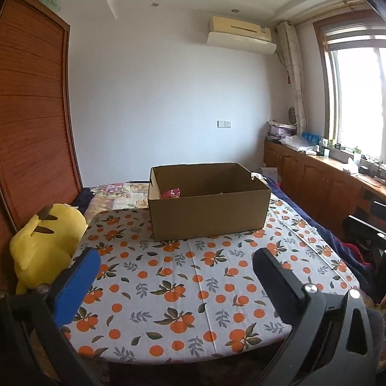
Please compute the straight-line distance between the orange-print cloth @ (179, 282) and pixel (150, 256). Reply in plain English.
The orange-print cloth @ (179, 282) and pixel (150, 256) are 100 mm apart.
Please compute the straight-line distance between the yellow plush @ (42, 237) and the box @ (208, 208). Reply in plain English.
The yellow plush @ (42, 237) and the box @ (208, 208) are 577 mm apart.
Please compute the straight-line distance between pixel (146, 85) and pixel (300, 118). Reply in plain English.
Pixel (146, 85) and pixel (300, 118) are 1826 mm apart.
Please compute the straight-line distance between pixel (285, 99) and pixel (77, 335). Reply in plain English.
Pixel (285, 99) and pixel (77, 335) are 2834 mm apart.
Please compute the straight-line distance between pixel (264, 85) and pixel (89, 105). Reply in plain English.
Pixel (264, 85) and pixel (89, 105) are 2196 mm apart.
Which is farther from the spot the photo was taken from, pixel (77, 335) or the yellow plush @ (42, 237)? Reply in plain English.
Of pixel (77, 335) and the yellow plush @ (42, 237), the one sitting further away is the yellow plush @ (42, 237).
What's the range from the camera to the box @ (208, 208)? Reply in plain English.
The camera sees the box @ (208, 208) at a depth of 412 mm.
